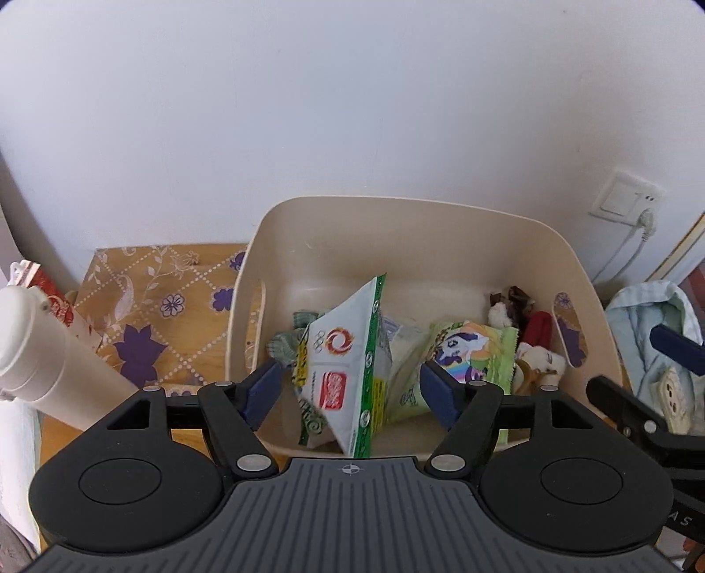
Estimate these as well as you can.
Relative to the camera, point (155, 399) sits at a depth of 81 millimeters.
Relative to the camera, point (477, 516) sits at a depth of 43 millimeters.
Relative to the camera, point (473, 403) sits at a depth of 88 millimeters.
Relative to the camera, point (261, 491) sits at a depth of 51 millimeters.
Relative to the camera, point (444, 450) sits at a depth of 65 millimeters.
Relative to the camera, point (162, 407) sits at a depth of 78 millimeters.
